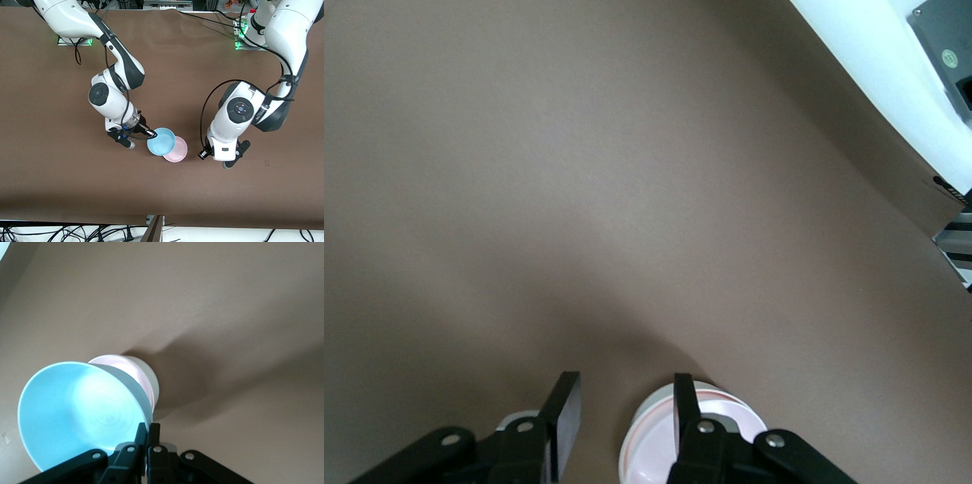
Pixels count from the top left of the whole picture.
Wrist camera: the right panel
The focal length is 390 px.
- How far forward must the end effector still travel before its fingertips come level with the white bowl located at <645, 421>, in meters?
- about 0.143 m
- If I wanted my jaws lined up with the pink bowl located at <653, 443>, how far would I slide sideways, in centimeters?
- right 1.2 cm
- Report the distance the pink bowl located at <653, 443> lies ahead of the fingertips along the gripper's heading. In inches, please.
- about 5.4 in
